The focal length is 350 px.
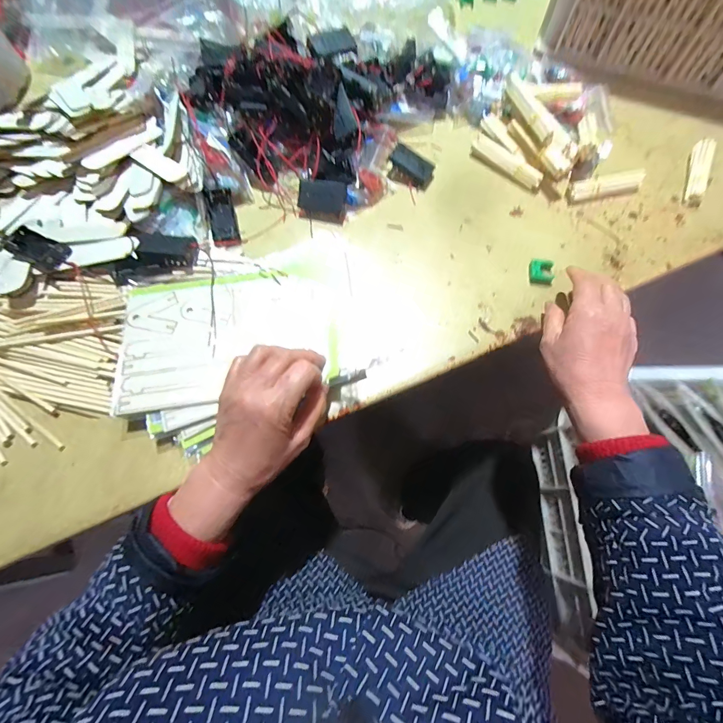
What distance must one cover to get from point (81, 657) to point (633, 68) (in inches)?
36.93

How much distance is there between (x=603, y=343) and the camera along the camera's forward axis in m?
0.307

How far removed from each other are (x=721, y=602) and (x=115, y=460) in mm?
478

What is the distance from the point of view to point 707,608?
228mm

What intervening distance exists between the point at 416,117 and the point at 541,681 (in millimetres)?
730

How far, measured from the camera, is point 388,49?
52.1cm

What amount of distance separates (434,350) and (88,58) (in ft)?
2.332

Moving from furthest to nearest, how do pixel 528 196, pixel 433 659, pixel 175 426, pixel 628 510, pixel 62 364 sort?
pixel 528 196
pixel 62 364
pixel 175 426
pixel 628 510
pixel 433 659

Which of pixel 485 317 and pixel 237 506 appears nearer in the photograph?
pixel 237 506

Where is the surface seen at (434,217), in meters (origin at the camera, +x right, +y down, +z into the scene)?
(0.091, -0.180, 0.442)

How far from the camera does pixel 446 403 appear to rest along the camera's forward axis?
0.870m

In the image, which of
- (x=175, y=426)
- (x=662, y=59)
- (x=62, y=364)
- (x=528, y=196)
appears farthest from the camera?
(x=662, y=59)

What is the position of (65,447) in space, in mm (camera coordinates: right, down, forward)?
(-281, 82, 335)

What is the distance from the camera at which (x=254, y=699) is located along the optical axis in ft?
0.605

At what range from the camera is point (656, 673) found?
0.236 meters

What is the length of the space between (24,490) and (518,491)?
2.313ft

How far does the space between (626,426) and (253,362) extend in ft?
1.025

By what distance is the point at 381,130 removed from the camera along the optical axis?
46.4 centimetres

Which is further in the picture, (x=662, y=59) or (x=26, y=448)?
(x=662, y=59)

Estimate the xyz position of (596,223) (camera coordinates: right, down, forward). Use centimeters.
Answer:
(29.3, -17.3, 44.1)

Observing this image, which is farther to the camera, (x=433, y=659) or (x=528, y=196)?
(x=528, y=196)

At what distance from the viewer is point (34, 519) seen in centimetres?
30.9

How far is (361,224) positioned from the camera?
437mm
